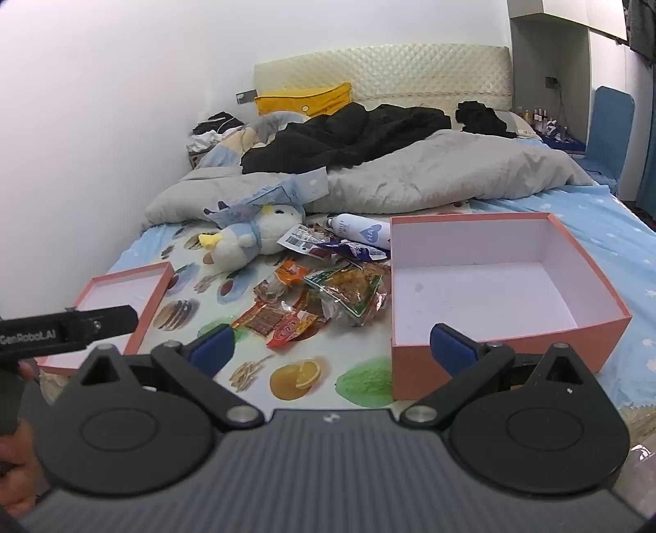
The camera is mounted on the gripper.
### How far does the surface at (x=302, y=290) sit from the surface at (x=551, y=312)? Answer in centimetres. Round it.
48 cm.

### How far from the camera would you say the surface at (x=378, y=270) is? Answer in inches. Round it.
23 in.

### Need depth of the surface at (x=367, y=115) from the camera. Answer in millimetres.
1052 mm.

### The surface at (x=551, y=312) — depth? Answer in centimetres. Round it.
43 cm.

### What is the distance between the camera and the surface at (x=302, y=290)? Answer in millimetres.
599 mm.

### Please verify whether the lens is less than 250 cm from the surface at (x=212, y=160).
Yes.

